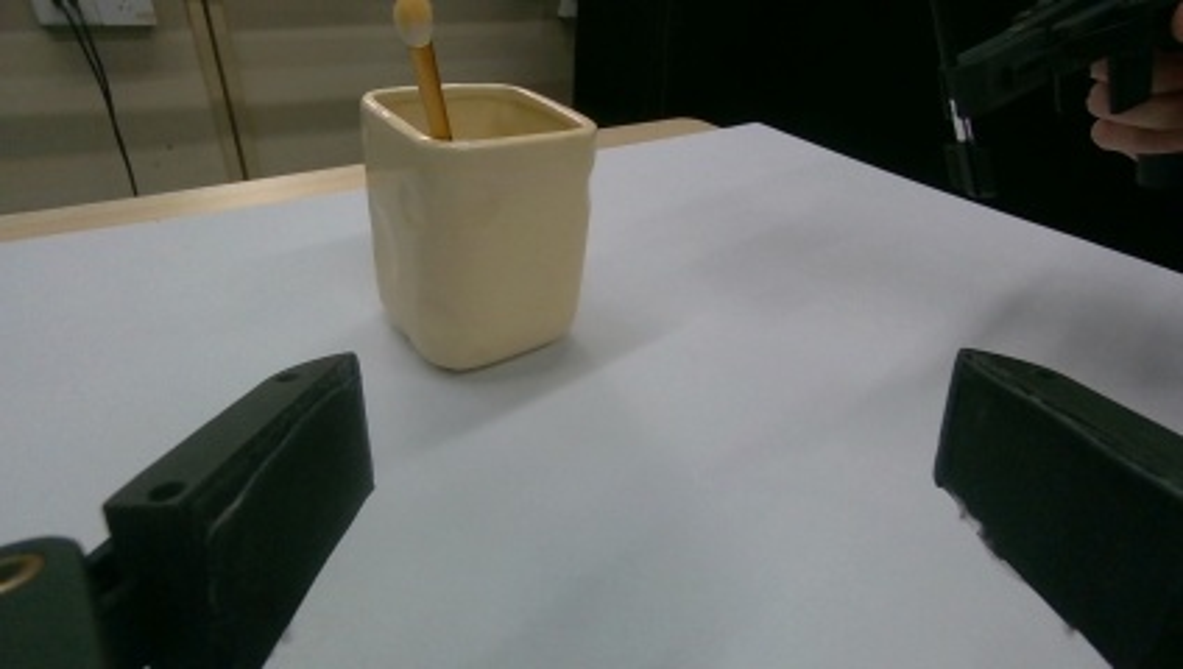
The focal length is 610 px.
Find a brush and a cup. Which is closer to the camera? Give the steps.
Brush: pixel (411, 34), depth: about 19.0 cm
Cup: pixel (478, 196), depth: about 22.9 cm
Depths: 19.0 < 22.9
Closer to the camera: brush
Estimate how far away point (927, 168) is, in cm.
104.4
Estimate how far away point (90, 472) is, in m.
0.218
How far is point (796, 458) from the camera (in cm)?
26.2
